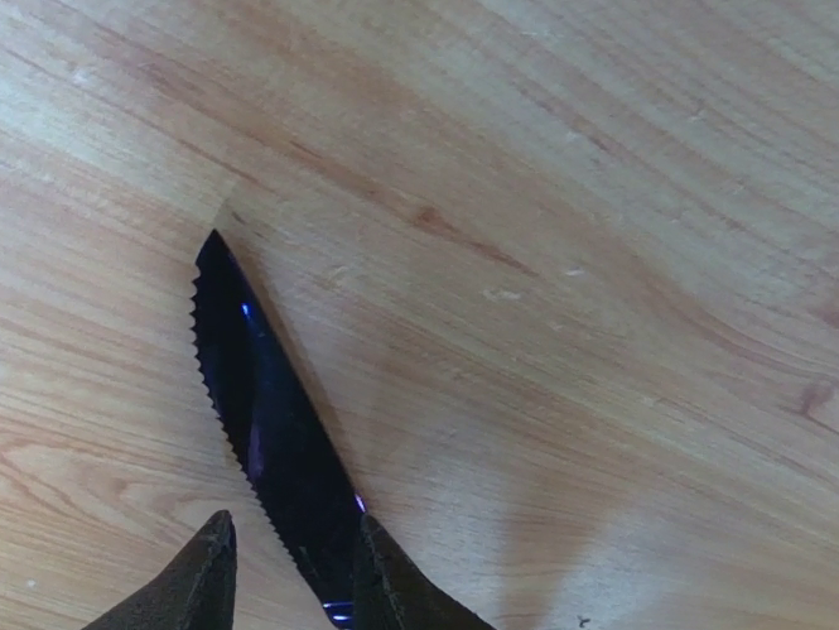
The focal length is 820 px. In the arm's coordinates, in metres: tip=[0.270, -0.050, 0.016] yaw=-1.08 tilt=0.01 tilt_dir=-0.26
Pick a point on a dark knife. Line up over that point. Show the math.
Dark knife: at (278, 436)
Going straight down, the gripper lands at: (294, 494)
Error right in the image ≈ -0.004 m
Error up in the image ≈ 0.017 m
Image right, in the arm's axes = (cos(yaw), sin(yaw)) = (cos(-1.08), sin(-1.08)) = (0.471, -0.882)
Image up, in the arm's axes = (-sin(yaw), cos(yaw)) = (0.882, 0.471)
Move = error right × image right + error up × image up = -0.004 × (0.471, -0.882) + 0.017 × (0.882, 0.471) = (0.013, 0.012) m
Target = tip + move = (0.270, -0.050) + (0.013, 0.012) = (0.283, -0.038) m
Length of the move = √(0.013² + 0.012²) = 0.018 m
Lined up before moving (within 0.02 m)? 0.018 < 0.02, so yes
